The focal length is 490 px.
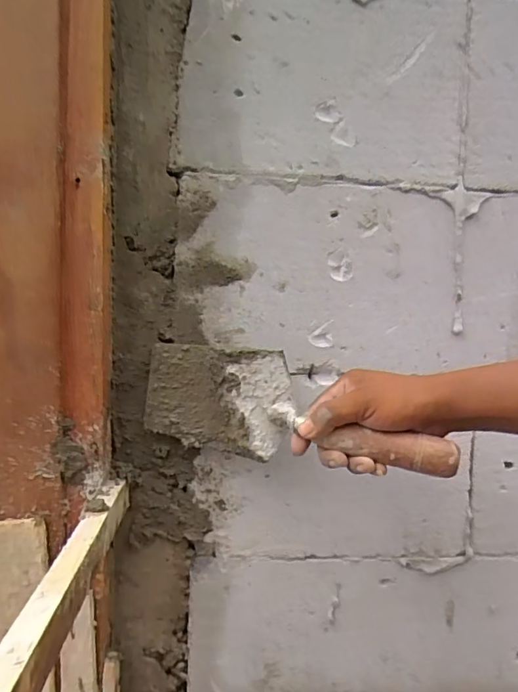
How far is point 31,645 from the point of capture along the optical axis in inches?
9.62

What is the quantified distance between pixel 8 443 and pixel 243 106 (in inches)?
15.72

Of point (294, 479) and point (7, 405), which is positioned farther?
point (294, 479)

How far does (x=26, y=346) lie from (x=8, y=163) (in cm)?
16.4

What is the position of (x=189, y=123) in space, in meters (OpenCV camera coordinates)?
(-0.070, -0.224, 0.490)

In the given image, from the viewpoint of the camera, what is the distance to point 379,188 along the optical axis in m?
0.508

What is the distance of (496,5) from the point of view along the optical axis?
0.507 meters

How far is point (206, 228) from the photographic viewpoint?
19.65 inches

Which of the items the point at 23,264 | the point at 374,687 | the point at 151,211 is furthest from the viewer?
the point at 374,687

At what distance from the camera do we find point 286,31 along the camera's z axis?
1.611ft

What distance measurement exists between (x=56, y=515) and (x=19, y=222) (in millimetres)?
271

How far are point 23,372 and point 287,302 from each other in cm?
26.2

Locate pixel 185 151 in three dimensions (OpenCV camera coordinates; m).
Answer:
(-0.074, -0.196, 0.491)

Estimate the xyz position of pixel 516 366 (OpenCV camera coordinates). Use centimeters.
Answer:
(19.7, 1.6, 37.3)

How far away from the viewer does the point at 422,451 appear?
0.381 m

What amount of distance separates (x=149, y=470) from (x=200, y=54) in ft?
1.407

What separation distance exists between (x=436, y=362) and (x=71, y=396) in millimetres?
377

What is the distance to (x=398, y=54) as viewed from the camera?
1.632ft

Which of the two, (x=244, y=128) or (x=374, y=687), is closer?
(x=244, y=128)

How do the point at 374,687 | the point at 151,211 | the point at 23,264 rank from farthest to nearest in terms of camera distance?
the point at 374,687, the point at 151,211, the point at 23,264

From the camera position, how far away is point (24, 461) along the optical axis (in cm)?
45.0

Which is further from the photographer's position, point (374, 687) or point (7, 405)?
point (374, 687)

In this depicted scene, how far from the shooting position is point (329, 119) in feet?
1.646
